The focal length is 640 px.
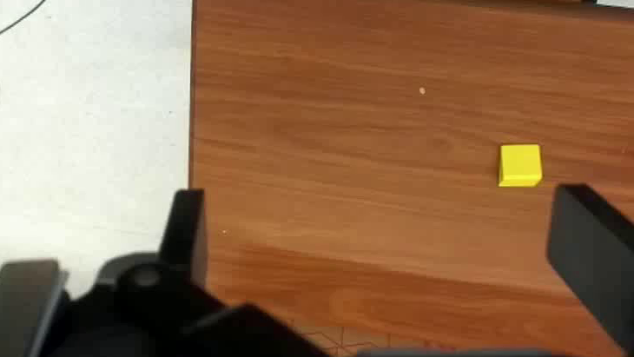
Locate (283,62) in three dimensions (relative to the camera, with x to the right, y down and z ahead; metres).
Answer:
(-0.028, -0.096, 0.525)

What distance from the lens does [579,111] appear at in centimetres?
52.4

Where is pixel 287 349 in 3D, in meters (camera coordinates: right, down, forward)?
(-0.004, 0.024, 0.089)

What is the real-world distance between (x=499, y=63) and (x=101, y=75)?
1133 millimetres

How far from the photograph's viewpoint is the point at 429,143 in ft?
1.806

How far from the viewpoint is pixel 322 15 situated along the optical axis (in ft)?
1.645

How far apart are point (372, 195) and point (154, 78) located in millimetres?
970

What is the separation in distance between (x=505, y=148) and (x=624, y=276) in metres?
0.424

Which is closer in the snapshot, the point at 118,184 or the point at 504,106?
the point at 504,106

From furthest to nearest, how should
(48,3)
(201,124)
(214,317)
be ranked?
(48,3) → (201,124) → (214,317)

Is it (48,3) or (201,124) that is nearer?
(201,124)

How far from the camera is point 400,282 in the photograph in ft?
2.065

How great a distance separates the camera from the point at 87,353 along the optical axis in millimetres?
110

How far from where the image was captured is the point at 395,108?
0.536 metres

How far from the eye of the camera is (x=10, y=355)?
0.298ft

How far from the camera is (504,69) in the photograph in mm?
512

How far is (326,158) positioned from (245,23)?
0.139 m

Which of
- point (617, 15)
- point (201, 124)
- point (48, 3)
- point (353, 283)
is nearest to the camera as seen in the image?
point (617, 15)

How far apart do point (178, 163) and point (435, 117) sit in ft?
3.594

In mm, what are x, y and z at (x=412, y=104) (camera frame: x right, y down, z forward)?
(79, -62, 533)

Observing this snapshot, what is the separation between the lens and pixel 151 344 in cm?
10.4

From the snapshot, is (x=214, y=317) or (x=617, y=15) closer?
(x=214, y=317)

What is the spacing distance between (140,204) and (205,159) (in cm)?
110.4
